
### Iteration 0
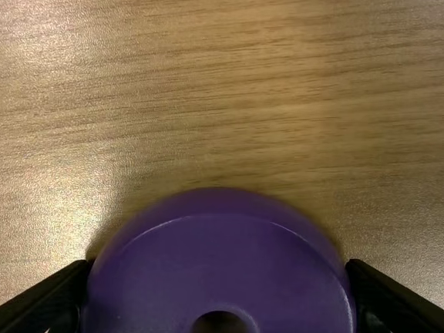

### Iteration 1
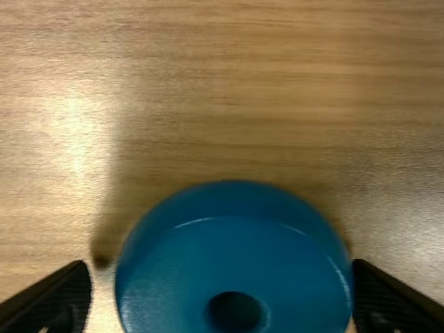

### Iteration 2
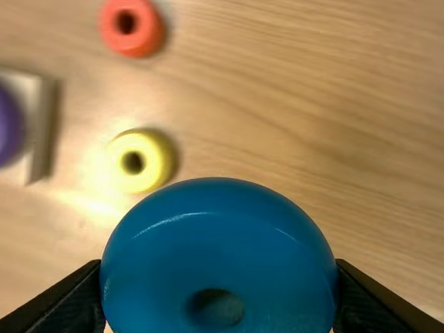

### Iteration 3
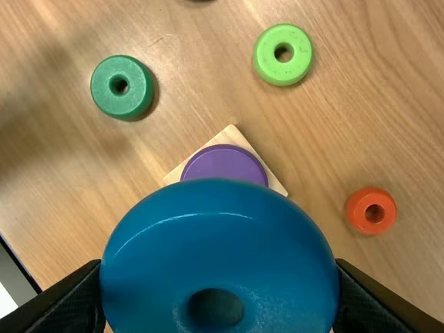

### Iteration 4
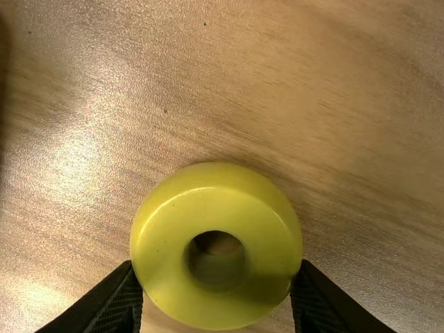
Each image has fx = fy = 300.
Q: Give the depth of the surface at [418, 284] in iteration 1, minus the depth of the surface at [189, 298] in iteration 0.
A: 2.7 cm
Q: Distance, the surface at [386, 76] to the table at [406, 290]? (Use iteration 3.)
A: 20.9 cm
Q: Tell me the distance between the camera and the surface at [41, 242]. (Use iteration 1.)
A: 9.6 cm
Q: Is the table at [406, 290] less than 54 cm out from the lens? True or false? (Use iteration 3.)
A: true
